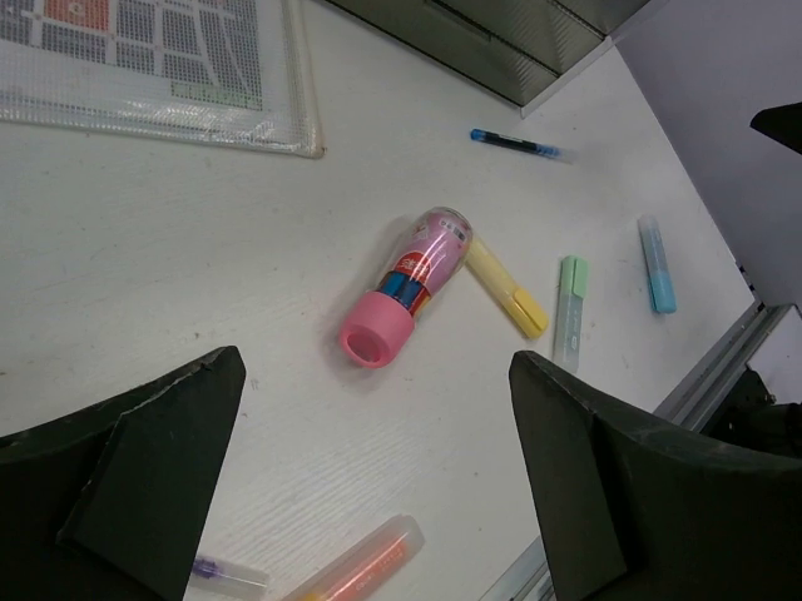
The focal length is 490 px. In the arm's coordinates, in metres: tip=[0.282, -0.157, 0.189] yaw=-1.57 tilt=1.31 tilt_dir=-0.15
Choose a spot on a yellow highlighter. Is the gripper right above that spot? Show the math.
Yellow highlighter: at (528, 313)
Where the gripper would land: (238, 428)
Offset right in the image ≈ 0.222 m
Offset up in the image ≈ 0.110 m
Image right, in the arm's axes = (cos(yaw), sin(yaw)) = (cos(-1.57), sin(-1.57)) = (0.001, -1.000)
Image up, in the arm's axes = (-sin(yaw), cos(yaw)) = (1.000, 0.001)
Move = offset right × image right + offset up × image up = 0.222 × (0.001, -1.000) + 0.110 × (1.000, 0.001) = (0.110, -0.222) m
New position = tip + move = (0.282, -0.157) + (0.110, -0.222) = (0.392, -0.379) m
Distance to move = √(0.110² + (-0.222)²) = 0.248 m
Lined up (within 0.02 m)? 0.248 ≥ 0.02, so no
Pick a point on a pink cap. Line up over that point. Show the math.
Pink cap: at (377, 326)
Where the gripper would land: (238, 428)
Offset right in the image ≈ 0.070 m
Offset up in the image ≈ 0.065 m
Image right, in the arm's axes = (cos(yaw), sin(yaw)) = (cos(-1.57), sin(-1.57)) = (0.001, -1.000)
Image up, in the arm's axes = (-sin(yaw), cos(yaw)) = (1.000, 0.001)
Move = offset right × image right + offset up × image up = 0.070 × (0.001, -1.000) + 0.065 × (1.000, 0.001) = (0.065, -0.070) m
New position = tip + move = (0.282, -0.157) + (0.065, -0.070) = (0.347, -0.227) m
Distance to move = √(0.065² + (-0.070)²) = 0.096 m
Lined up before the move (within 0.02 m)? 0.096 ≥ 0.02, so no
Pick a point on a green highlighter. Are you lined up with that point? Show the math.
Green highlighter: at (572, 268)
Where the gripper would land: (238, 428)
Offset right in the image ≈ 0.288 m
Offset up in the image ≈ 0.169 m
Image right, in the arm's axes = (cos(yaw), sin(yaw)) = (cos(-1.57), sin(-1.57)) = (0.001, -1.000)
Image up, in the arm's axes = (-sin(yaw), cos(yaw)) = (1.000, 0.001)
Move = offset right × image right + offset up × image up = 0.288 × (0.001, -1.000) + 0.169 × (1.000, 0.001) = (0.169, -0.288) m
New position = tip + move = (0.282, -0.157) + (0.169, -0.288) = (0.451, -0.445) m
Distance to move = √(0.169² + (-0.288)²) = 0.334 m
Lined up (within 0.02 m)? 0.334 ≥ 0.02, so no
